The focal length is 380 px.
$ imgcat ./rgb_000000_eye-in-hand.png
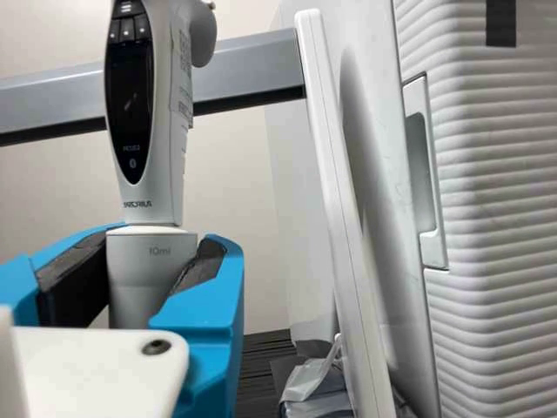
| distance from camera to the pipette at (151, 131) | 4.4 inches |
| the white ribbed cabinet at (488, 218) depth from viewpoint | 8.0 inches |
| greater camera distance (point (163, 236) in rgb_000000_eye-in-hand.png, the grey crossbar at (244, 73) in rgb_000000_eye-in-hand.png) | the grey crossbar at (244, 73) in rgb_000000_eye-in-hand.png |
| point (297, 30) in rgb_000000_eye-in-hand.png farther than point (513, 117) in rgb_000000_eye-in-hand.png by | 2.8 inches |
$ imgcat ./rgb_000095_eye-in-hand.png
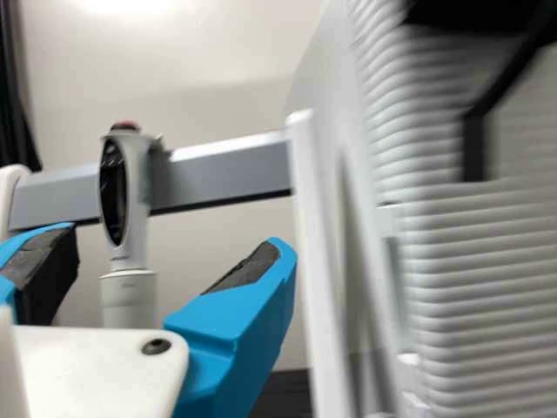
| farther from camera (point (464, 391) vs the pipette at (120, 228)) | the pipette at (120, 228) |
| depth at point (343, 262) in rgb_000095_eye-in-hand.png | 11.8 inches |
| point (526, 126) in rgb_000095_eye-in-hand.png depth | 7.9 inches |
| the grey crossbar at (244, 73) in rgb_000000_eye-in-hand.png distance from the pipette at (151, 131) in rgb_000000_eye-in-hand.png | 7.0 inches |
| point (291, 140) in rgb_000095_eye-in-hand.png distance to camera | 11.1 inches |
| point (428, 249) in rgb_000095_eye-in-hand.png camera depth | 7.8 inches |
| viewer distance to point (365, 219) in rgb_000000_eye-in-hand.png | 11.7 inches |
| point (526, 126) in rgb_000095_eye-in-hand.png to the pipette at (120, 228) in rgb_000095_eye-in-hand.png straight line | 10.6 inches |
